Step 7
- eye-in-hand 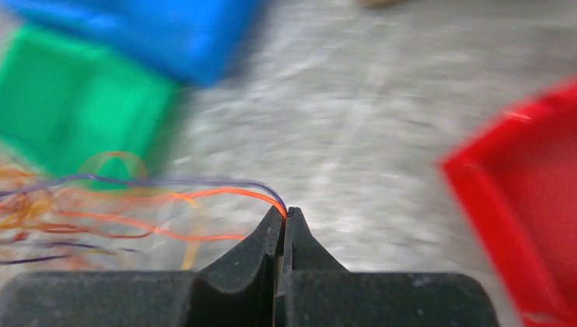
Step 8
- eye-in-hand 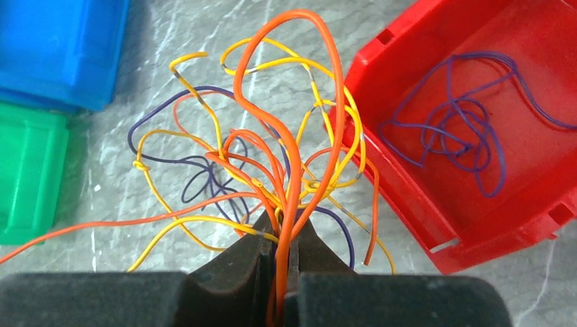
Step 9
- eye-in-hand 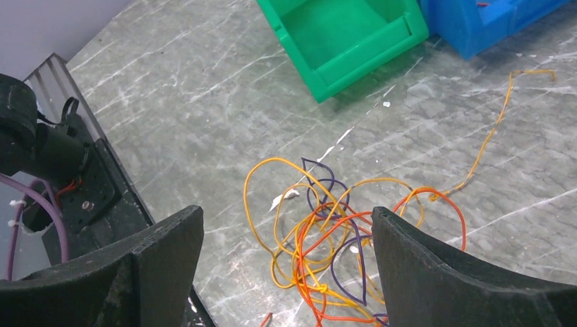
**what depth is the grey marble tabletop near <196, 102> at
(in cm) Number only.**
43.1

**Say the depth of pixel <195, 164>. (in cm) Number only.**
38.8

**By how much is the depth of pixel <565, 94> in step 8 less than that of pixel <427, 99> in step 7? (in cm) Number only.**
6.4

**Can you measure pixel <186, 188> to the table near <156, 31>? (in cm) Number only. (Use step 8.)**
15.6

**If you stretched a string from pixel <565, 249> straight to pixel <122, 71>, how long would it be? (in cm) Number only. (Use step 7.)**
37.2

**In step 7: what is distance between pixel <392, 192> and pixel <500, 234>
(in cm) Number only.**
8.3

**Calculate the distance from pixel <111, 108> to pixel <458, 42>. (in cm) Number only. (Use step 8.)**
30.9

